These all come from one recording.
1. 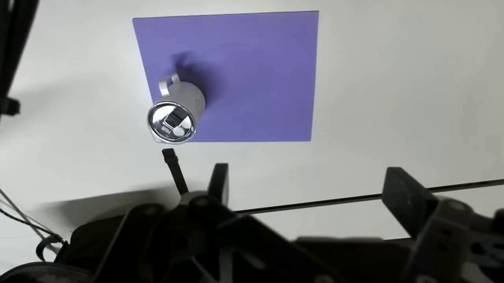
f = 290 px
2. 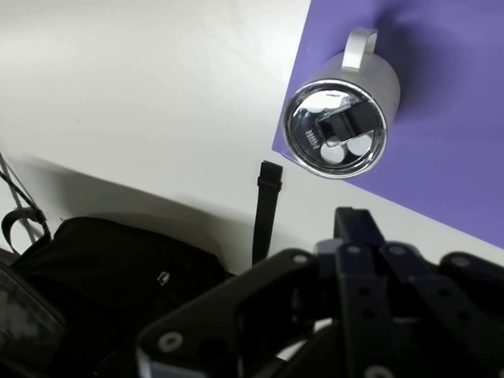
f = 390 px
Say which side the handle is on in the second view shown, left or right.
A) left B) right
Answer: B
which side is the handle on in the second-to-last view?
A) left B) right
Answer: A
